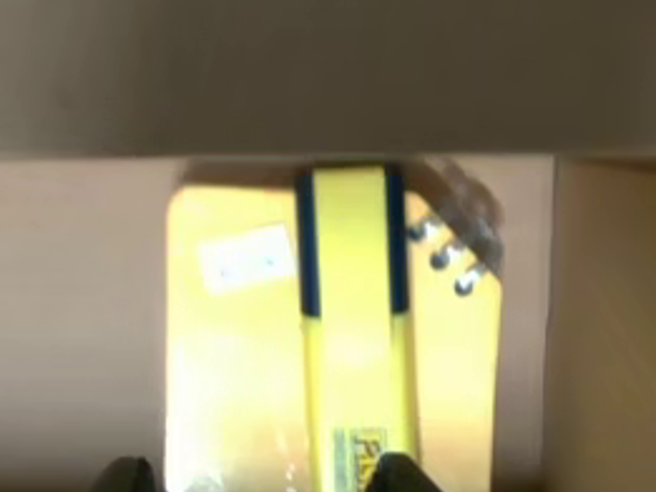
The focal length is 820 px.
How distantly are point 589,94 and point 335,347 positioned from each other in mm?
92

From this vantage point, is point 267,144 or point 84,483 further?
point 84,483

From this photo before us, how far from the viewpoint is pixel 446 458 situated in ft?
0.654

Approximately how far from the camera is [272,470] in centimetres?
20.0

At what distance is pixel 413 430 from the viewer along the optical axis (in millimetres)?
190

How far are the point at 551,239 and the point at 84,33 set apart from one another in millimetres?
138

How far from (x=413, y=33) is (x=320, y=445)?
0.111 meters

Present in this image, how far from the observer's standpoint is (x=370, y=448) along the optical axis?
18.7 centimetres

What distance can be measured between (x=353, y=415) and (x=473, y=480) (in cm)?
3.8

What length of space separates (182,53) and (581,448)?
0.136 metres

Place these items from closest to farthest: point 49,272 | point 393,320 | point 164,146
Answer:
1. point 164,146
2. point 393,320
3. point 49,272

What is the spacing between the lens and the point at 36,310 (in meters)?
0.204

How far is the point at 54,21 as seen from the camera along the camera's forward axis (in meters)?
0.106

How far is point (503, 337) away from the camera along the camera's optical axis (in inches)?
8.37

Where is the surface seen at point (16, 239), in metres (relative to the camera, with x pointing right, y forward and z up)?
(-0.079, 0.201, 0.002)

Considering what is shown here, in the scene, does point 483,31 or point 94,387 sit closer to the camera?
point 483,31

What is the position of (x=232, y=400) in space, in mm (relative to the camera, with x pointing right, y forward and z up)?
(-23, 197, -37)

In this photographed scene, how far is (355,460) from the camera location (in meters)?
0.188

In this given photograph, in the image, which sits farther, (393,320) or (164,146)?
(393,320)

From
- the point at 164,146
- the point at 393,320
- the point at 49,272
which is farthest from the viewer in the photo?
the point at 49,272

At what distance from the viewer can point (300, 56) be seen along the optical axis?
0.106 metres

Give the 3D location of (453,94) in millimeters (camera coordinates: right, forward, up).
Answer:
(16, 106, 20)
